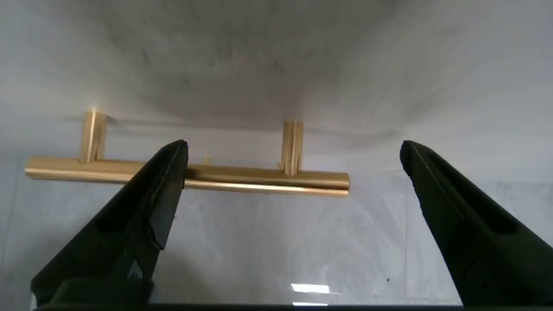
What's the z-distance of the spot at 236,263 from the camera?
Options: 27.8cm | 14.3cm | 105.5cm | 54.1cm
=> 54.1cm
Distance of the spot at 34,205 relative to the spot at 22,283?
Options: 26.8cm | 48.8cm | 14.7cm | 8.1cm
=> 14.7cm
How far off is the spot at 34,205 from whoever took this picture?
Options: 13.9cm | 34.6cm | 54.5cm | 22.0cm
=> 54.5cm
Tell me if the spot at 35,212 is beyond 25cm from the camera.
Options: No | Yes
=> Yes
Tell me the distance from the viewpoint to the spot at 16,216.
Options: 209.7cm | 411.5cm | 106.9cm | 54.5cm
=> 54.5cm
